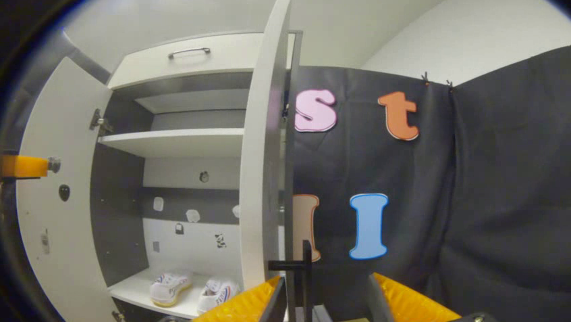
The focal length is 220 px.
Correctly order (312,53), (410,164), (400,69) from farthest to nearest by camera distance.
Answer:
(312,53), (400,69), (410,164)

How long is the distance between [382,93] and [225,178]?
772 mm

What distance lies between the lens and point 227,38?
18.07 inches

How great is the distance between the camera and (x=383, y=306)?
0.080 m

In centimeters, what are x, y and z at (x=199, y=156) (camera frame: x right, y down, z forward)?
(-27.8, -2.2, 65.8)

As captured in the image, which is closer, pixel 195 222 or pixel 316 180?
pixel 195 222

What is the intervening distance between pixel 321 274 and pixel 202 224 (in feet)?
1.779

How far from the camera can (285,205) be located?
0.363 meters

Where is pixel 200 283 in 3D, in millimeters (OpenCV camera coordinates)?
(-290, 411, 539)

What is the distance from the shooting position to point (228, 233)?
0.627m

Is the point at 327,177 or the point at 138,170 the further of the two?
the point at 327,177

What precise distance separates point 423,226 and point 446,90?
0.746m

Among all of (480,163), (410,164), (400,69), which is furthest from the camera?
(400,69)

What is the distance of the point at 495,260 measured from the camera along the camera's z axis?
1.285ft

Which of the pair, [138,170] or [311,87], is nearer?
[138,170]

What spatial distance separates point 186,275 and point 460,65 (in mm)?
1605

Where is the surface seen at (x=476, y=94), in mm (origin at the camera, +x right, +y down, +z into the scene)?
(766, -363, 603)

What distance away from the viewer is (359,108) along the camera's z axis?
2.887ft

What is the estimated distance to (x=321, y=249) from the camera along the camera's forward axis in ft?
2.640

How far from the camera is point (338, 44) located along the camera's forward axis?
174.7 cm

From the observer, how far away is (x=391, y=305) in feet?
0.261

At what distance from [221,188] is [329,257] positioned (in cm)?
53.5

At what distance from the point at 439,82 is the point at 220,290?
1.456 metres
